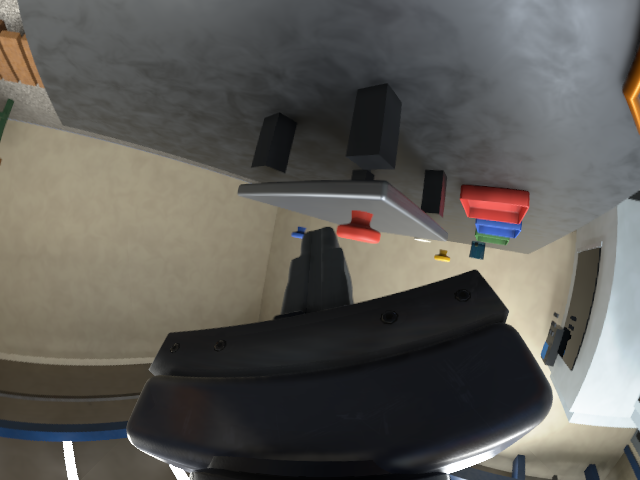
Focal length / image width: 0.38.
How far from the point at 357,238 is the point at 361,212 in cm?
2.5

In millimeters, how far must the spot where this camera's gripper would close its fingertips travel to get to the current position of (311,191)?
147

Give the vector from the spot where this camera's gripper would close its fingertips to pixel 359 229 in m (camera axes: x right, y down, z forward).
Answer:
(0.031, -0.010, 0.042)

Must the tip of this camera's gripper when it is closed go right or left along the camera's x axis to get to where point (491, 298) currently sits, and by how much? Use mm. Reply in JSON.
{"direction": "right", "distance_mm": 43}

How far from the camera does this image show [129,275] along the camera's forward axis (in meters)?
3.788

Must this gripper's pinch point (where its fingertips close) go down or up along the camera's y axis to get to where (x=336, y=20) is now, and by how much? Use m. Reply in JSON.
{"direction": "up", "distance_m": 0.204}

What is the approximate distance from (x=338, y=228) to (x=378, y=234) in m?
0.035

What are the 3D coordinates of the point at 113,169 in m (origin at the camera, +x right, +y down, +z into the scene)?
(-3.849, -1.314, 3.269)

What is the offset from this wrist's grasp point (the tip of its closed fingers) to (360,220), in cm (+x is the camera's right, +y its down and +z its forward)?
(3.4, -1.8, 5.4)

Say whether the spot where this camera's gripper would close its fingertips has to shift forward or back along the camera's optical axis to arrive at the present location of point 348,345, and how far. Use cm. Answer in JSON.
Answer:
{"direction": "back", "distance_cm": 10.1}

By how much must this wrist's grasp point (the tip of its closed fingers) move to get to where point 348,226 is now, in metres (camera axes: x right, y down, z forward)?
(0.023, -0.013, 0.046)

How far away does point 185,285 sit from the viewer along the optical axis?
479.2cm

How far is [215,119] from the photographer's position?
1.390ft

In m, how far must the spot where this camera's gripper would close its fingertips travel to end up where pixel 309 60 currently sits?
0.221

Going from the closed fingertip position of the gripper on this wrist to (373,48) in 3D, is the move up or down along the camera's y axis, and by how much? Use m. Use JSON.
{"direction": "up", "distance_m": 0.196}

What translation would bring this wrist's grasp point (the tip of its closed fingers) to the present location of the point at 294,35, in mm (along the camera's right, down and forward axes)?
(-27, -211, 32)

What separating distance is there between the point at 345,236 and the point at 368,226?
23mm

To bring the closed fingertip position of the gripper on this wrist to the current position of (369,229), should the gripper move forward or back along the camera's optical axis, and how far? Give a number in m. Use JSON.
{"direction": "forward", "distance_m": 0.044}

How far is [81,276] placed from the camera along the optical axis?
117.37 inches

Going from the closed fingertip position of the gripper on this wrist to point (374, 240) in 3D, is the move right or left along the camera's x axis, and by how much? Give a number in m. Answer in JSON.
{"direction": "right", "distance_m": 0.045}
